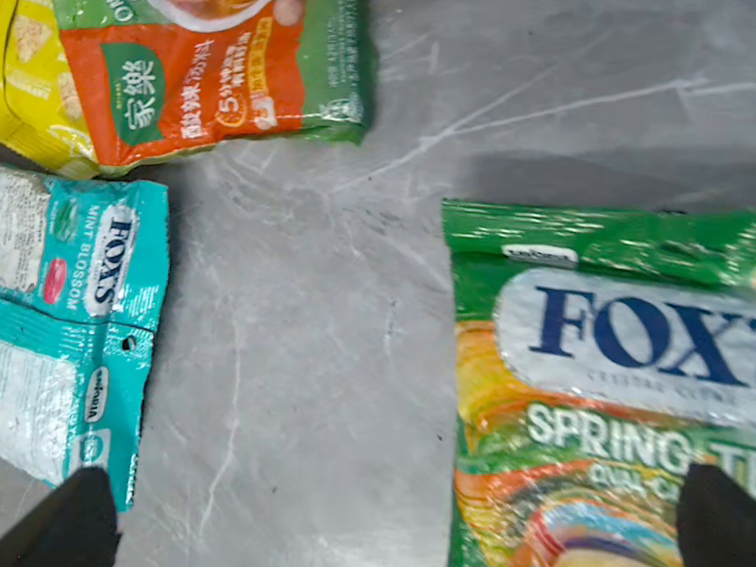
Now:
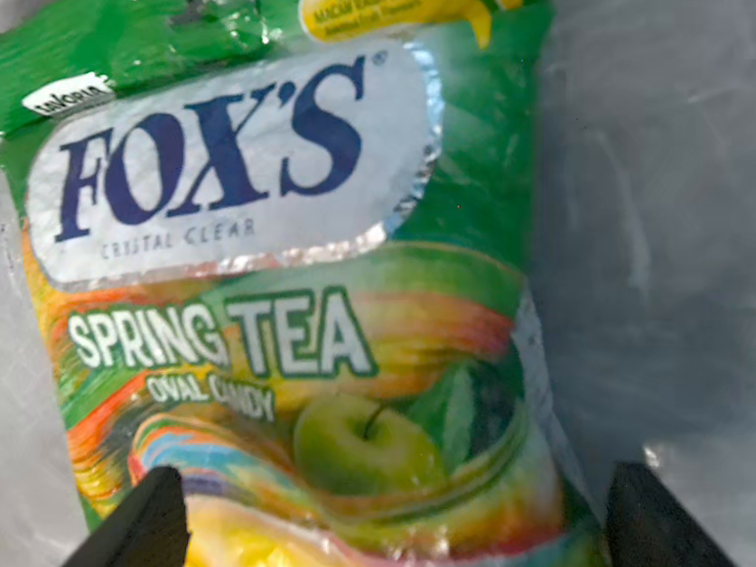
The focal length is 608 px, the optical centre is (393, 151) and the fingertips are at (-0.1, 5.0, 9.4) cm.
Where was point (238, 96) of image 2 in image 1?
[710, 312]
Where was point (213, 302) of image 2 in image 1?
[695, 437]
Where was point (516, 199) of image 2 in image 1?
out of view
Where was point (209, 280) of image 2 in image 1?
[697, 422]
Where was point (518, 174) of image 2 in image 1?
out of view
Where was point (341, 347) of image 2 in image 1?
out of view
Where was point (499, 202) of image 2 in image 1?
out of view
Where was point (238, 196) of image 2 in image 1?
[722, 378]
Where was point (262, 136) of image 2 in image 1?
[738, 346]
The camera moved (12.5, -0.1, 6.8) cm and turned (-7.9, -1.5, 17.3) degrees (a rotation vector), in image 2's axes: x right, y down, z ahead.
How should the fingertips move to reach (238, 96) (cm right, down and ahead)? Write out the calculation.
In image 1: (710, 312)
Lens distortion: small
Without the rotation = (710, 312) rotated by (7.9, 1.5, -17.3) degrees = (746, 125)
Disparity in x = 746 - 238 = 508 px
Pixels from centre = 746 - 393 = 353 px
Depth = (focal length × move right - pixels from centre × move ahead) / disparity = (608 × 12.5 - 353 × 6.8) / 508 = (7600 - 2400.4) / 508 = 5199.6 / 508 = 10.2 cm
Right of the camera = (x - centre x) × depth / focal length = (238 - 393) × 10.2 / 608 = -2.6 cm
Down from the camera = (y - centre y) × depth / focal length = (96 - 151) × 10.2 / 608 = -0.9 cm
From the fingertips = (right, down, depth) - fingertips = (-2.6, -0.9, 10.2) - (-0.1, 5.0, 9.4) = (-2.5, -5.9, 0.8) cm
Is that point where the fingertips would close? no
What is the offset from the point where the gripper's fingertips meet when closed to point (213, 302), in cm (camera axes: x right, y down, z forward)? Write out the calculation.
In image 1: (695, 437)
Lens distortion: small
Without the rotation = (695, 437) rotated by (7.9, 1.5, -17.3) degrees = (759, 245)
Disparity in x = 759 - 213 = 546 px
Pixels from centre = 759 - 393 = 366 px
Depth = (focal length × move right - pixels from centre × move ahead) / disparity = (608 × 12.5 - 366 × 6.8) / 546 = (7600 - 2488.8) / 546 = 5111.2 / 546 = 9.4 cm
Right of the camera = (x - centre x) × depth / focal length = (213 - 393) × 9.4 / 608 = -2.8 cm
Down from the camera = (y - centre y) × depth / focal length = (302 - 151) × 9.4 / 608 = 2.3 cm
From the fingertips = (right, down, depth) - fingertips = (-2.8, 2.3, 9.4) - (-0.1, 5.0, 9.4) = (-2.7, -2.7, 0.0) cm
Is that point where the fingertips would close? no
